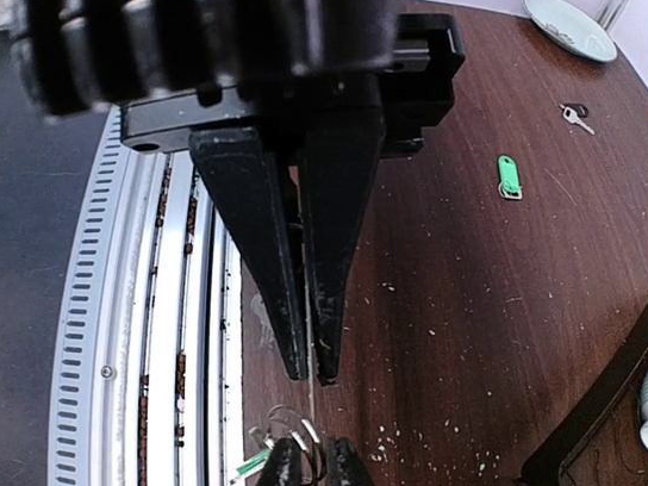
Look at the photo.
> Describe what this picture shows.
A black robotic gripper hangs over a dark reddish-brown wooden surface with a green key tag, a key and a pale dish on it, next to white and metallic rails on the left.
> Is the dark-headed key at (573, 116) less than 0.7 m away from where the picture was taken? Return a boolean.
True
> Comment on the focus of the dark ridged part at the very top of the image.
Blurry and out of focus
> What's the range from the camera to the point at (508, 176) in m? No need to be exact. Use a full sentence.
The distance between the camera and the point at (508, 176) comes out to 0.40 m.
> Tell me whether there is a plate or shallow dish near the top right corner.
Yes, a pale dish is partly visible near the top right corner.
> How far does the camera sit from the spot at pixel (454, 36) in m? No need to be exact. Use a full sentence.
Measured from the camera, the spot at pixel (454, 36) is 0.10 m away.
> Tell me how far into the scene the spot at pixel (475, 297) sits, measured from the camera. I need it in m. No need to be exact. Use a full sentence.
The spot at pixel (475, 297) has a depth from the camera of 0.34 m.
